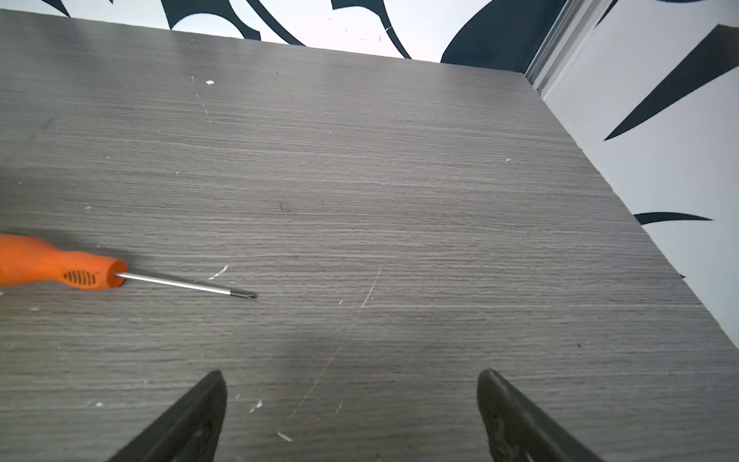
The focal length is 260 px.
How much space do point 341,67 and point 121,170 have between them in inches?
10.25

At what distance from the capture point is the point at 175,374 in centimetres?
12.5

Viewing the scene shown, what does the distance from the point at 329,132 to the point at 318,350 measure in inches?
7.27

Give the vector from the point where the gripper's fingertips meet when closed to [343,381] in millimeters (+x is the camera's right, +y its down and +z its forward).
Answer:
(-5, 20, 37)

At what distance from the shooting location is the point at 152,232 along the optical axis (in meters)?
0.17

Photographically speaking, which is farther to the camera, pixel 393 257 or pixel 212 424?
pixel 393 257

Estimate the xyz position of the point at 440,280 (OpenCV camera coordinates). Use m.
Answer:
(0.056, 0.030, 0.171)

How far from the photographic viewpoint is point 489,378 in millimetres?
86

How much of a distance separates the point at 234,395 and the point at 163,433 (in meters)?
0.06

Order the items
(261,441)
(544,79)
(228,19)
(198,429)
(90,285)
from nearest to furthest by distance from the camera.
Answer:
(198,429)
(261,441)
(90,285)
(228,19)
(544,79)

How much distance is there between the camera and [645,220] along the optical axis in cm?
27.4

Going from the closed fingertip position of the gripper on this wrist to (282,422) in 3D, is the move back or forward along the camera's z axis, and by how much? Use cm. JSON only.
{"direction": "forward", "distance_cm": 2.5}

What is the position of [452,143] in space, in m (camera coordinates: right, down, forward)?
(0.100, -0.086, 0.265)

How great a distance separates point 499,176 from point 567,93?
0.24m

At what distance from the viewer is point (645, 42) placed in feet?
0.90

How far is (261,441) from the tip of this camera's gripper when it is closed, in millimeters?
58

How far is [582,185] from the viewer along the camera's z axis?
9.89 inches

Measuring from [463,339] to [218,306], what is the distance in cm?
14.1

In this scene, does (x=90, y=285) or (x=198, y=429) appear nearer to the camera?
(x=198, y=429)

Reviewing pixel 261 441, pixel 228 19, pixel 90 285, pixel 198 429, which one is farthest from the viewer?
pixel 228 19

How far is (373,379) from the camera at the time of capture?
13.3 cm

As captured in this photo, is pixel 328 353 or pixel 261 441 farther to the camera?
pixel 328 353

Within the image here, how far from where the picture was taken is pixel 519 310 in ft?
0.55

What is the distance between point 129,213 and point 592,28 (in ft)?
1.75

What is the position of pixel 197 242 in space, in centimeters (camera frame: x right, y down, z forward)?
(-10.1, 0.6, 16.6)

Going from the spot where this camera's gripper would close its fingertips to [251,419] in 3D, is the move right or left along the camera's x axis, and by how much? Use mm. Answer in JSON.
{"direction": "left", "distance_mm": 47}

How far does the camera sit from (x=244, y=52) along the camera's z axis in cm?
33.1
